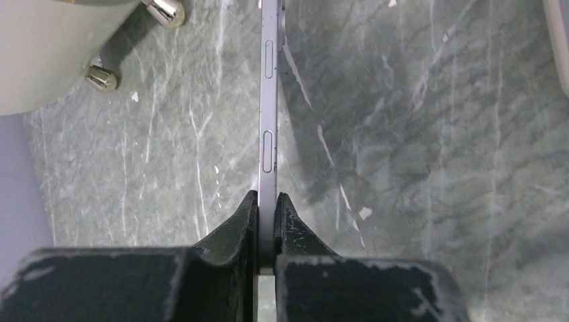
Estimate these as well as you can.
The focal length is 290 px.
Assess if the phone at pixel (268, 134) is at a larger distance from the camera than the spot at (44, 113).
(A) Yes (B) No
(B)
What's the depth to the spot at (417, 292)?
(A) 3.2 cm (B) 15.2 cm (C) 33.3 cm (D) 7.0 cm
(A)
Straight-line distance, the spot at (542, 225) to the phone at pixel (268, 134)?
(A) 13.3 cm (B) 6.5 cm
(A)
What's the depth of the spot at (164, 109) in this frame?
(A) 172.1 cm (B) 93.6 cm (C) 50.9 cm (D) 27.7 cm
(D)
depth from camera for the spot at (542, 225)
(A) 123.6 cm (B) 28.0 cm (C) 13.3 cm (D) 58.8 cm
(C)
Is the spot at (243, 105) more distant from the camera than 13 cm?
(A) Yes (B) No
(A)
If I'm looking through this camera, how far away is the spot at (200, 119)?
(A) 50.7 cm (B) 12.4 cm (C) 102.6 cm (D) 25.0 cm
(D)
